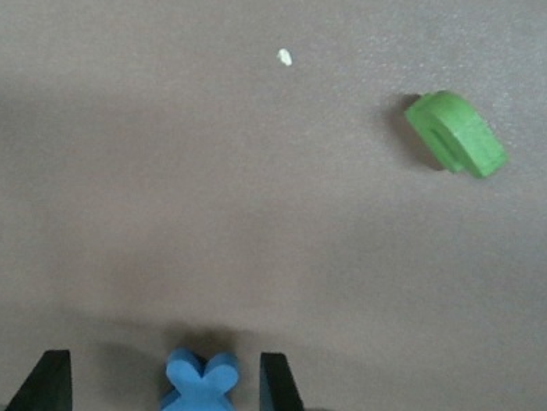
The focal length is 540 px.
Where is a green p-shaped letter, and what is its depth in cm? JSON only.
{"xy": [447, 122], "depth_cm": 13.6}
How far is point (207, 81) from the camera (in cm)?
15.5
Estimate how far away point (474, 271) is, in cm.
16.5
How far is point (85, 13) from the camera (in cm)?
15.2
